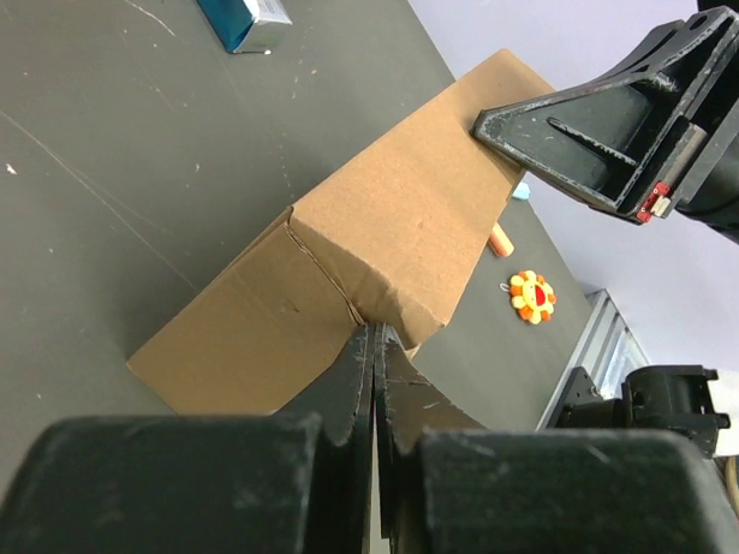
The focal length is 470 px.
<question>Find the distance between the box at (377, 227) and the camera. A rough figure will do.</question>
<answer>Approx. 6 inches.</answer>
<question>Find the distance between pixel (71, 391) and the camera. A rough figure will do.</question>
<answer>Approx. 10 inches.</answer>
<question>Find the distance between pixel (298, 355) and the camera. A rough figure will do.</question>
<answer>Approx. 7 inches.</answer>
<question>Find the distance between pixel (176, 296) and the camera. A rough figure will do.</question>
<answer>Approx. 12 inches.</answer>
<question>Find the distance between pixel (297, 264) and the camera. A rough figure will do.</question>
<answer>Approx. 6 inches.</answer>
